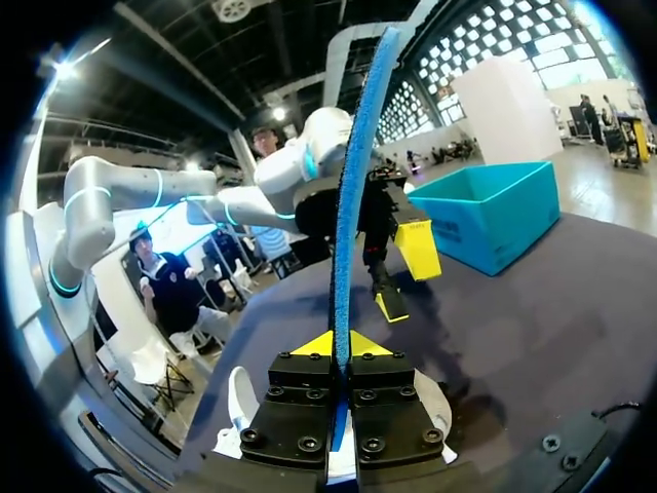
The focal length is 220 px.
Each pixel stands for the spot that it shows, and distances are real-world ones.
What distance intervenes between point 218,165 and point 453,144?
26.001ft

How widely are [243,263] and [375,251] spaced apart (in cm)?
466.2

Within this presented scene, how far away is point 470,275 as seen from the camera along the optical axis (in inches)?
14.05

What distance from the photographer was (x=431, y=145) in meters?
6.513

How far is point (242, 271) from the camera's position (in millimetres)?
3723

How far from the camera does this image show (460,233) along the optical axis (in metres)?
0.371

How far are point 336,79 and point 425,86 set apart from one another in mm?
3135

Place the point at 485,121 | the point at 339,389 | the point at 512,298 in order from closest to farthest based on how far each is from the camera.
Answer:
the point at 339,389 → the point at 512,298 → the point at 485,121

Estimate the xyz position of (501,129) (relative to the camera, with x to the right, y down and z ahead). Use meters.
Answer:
(3.967, -3.075, 3.673)

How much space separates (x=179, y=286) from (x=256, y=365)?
155.5cm

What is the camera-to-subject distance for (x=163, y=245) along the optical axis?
165.8 cm

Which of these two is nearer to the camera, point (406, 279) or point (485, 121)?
point (406, 279)

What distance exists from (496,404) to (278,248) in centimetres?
345.3

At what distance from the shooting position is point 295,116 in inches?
241.99

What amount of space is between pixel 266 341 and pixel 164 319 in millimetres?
1465

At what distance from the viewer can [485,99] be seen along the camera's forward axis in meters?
3.549

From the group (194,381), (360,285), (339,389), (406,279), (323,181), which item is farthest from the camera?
(194,381)

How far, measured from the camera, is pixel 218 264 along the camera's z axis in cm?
349.5

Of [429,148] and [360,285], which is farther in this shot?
[429,148]

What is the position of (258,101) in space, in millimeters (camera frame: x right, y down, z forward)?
(-2495, -4445, 4851)

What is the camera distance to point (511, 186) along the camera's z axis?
0.276 metres

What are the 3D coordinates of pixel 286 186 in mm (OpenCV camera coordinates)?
(-84, -99, 306)

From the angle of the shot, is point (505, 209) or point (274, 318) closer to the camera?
point (505, 209)
